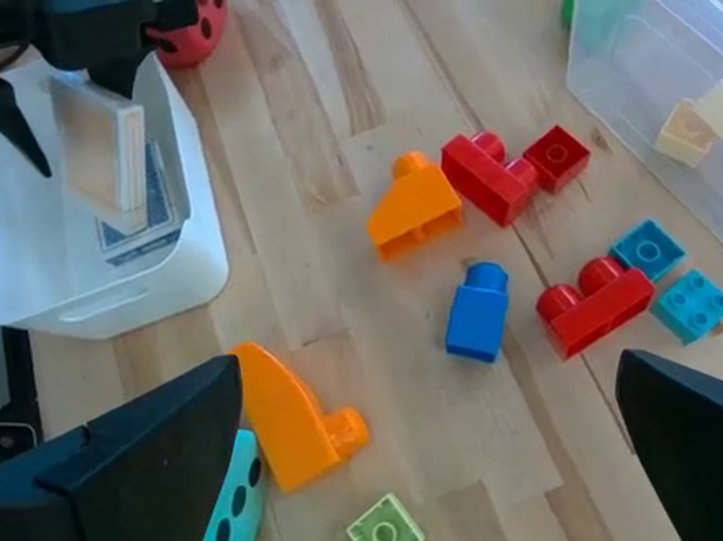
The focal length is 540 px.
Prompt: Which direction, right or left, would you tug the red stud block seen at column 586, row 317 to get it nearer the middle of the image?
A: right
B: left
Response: B

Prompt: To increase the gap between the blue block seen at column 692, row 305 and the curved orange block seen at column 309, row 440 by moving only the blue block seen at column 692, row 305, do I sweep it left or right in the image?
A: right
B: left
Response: A

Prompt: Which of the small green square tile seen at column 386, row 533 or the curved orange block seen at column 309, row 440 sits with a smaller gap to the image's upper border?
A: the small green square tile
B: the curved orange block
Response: B

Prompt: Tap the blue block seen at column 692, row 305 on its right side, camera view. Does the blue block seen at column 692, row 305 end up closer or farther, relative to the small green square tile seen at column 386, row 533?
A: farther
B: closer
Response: B

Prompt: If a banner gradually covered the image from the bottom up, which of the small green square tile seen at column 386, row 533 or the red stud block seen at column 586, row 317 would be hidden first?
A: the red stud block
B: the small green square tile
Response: B

